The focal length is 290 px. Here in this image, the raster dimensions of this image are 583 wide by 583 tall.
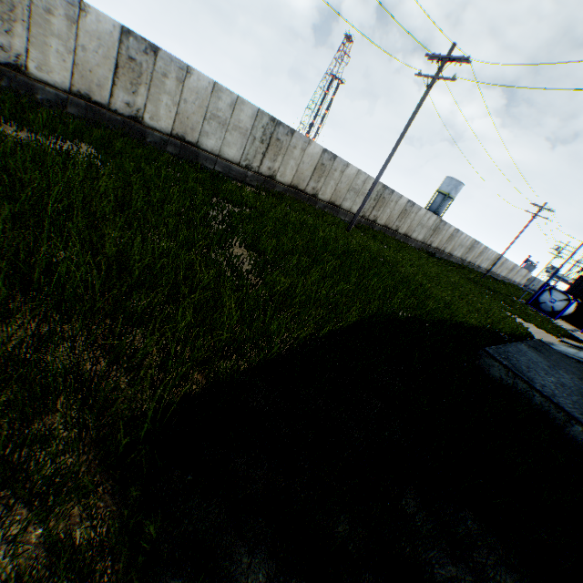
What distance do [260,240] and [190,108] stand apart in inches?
360

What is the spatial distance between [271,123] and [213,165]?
12.6 ft

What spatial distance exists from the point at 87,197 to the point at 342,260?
795 centimetres

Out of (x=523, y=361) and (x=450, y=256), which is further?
(x=450, y=256)

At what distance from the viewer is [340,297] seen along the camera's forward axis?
745 cm

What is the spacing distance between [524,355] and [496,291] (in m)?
24.4

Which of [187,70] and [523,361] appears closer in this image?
[523,361]

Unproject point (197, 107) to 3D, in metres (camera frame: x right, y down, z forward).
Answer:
(-4.30, -8.38, 13.30)

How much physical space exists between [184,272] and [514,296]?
138 ft

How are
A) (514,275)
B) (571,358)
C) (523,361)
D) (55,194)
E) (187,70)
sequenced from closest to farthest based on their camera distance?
(55,194) < (523,361) < (187,70) < (571,358) < (514,275)

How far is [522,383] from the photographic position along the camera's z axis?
23.3 feet

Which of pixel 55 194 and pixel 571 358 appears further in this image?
pixel 571 358

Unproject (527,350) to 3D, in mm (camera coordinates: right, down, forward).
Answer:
(8230, 2046, 10148)

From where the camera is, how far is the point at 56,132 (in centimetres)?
845

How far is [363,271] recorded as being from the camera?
434 inches

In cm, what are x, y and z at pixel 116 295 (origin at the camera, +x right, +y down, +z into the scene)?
(-213, 5, 355)

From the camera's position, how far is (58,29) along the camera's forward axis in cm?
991

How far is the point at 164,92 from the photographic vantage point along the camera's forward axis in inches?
487

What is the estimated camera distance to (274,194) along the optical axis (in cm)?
1678

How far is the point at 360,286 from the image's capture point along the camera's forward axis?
9.14m

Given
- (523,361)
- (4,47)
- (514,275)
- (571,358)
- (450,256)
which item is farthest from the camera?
(514,275)

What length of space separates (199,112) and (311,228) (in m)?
7.65

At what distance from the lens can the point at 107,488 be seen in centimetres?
218
